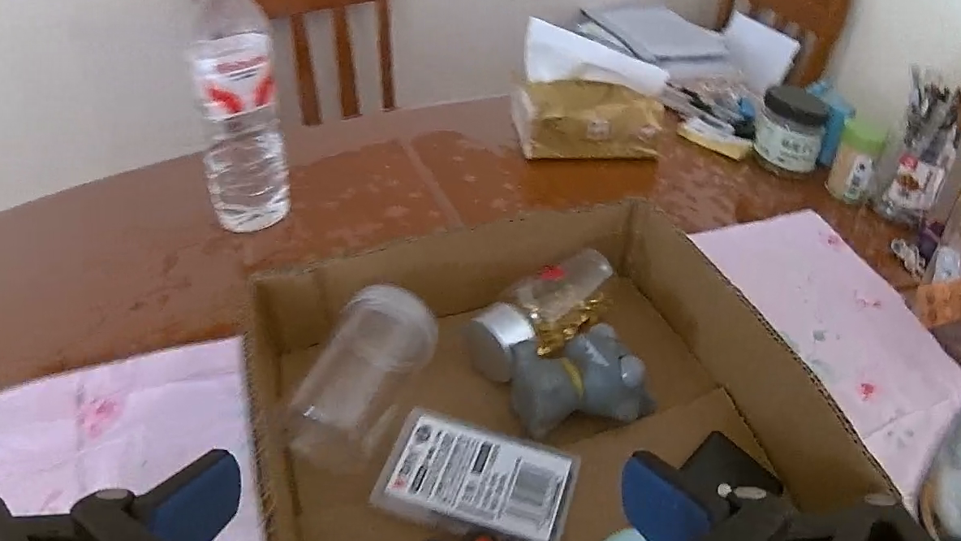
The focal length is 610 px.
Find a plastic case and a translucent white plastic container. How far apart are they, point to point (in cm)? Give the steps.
Plastic case: pixel (449, 473), depth ≈ 27.0 cm
Translucent white plastic container: pixel (341, 414), depth ≈ 25.7 cm
Gap across the image ≈ 5.5 cm
Depth gap = 27.0 - 25.7 = 1.3 cm
Straight-line distance = √(gap across the image² + depth gap²) = √(5.5² + 1.3²) = 5.7 cm
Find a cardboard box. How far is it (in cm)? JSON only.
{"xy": [720, 370], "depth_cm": 31.5}
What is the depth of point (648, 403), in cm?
30.0
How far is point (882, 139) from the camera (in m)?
0.441
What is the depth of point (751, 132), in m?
0.563
